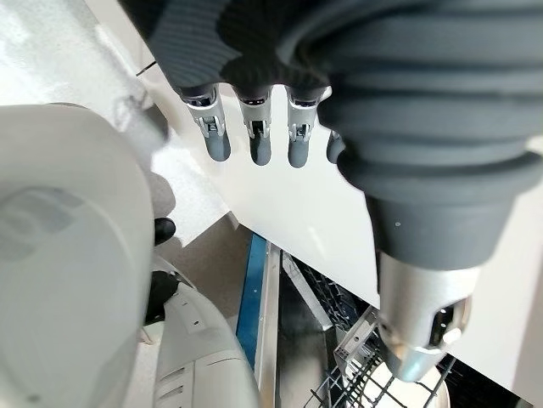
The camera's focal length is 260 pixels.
3D dist point (x=289, y=52) to point (x=402, y=245): 5.3 centimetres
camera depth of point (x=512, y=250): 15.8 centimetres
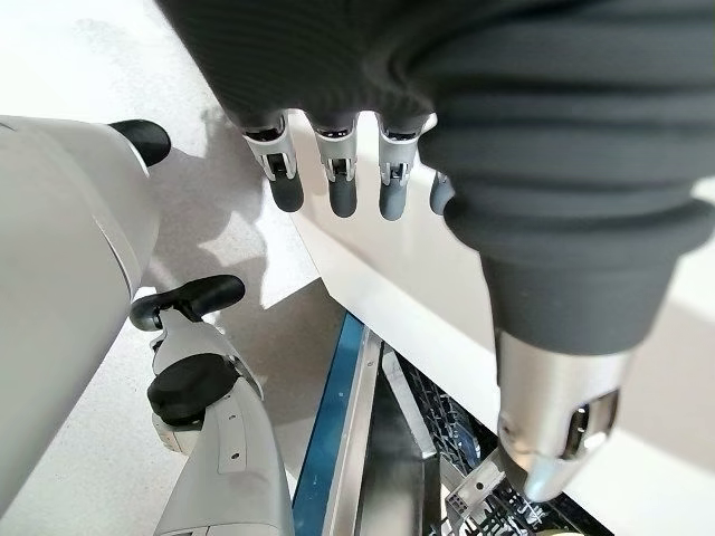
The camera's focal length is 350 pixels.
3D dist point (x=647, y=364) to point (x=539, y=412): 12.2 centimetres
camera depth of point (x=647, y=364): 15.3 centimetres
